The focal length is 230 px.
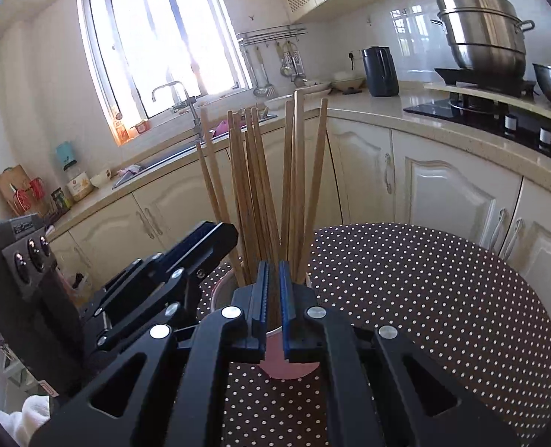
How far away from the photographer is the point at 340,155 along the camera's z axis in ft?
3.06

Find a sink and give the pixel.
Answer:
(152, 160)

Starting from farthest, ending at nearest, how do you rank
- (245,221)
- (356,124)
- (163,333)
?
(356,124)
(245,221)
(163,333)

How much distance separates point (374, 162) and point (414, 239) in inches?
19.86

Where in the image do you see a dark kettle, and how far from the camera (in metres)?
(380,72), 0.738 metres

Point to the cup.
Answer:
(287, 368)

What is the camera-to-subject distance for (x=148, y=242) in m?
0.91

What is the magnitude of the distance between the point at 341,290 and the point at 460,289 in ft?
0.52

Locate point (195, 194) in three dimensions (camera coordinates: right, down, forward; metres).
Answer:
(-0.326, -0.117, 0.888)

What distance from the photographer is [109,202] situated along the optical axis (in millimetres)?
782

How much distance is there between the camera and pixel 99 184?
105.7 cm

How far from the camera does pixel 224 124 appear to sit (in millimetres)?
1056

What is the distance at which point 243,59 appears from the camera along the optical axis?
1.14 metres

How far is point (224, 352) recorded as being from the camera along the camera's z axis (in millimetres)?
65

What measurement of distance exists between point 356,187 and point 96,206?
1.13 meters

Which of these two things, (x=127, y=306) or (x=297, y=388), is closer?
(x=127, y=306)

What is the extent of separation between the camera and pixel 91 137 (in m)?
1.02

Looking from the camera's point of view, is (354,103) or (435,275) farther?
(354,103)

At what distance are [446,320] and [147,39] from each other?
1818mm

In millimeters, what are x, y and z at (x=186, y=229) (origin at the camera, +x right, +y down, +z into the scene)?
(-384, 29, 942)
